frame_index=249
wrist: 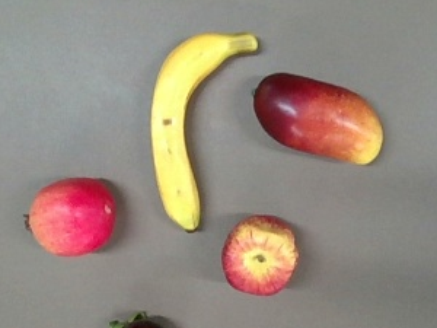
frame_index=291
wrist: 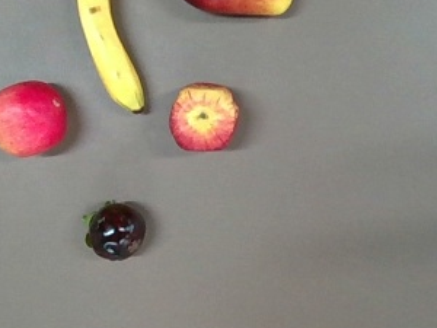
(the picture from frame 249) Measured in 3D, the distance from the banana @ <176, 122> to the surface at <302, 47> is 5 in.
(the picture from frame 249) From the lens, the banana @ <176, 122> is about 21 in away.
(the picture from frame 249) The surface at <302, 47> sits 21 in from the camera.
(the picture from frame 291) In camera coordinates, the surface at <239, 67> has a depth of 24 in.
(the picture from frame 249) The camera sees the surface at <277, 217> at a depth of 22 in.
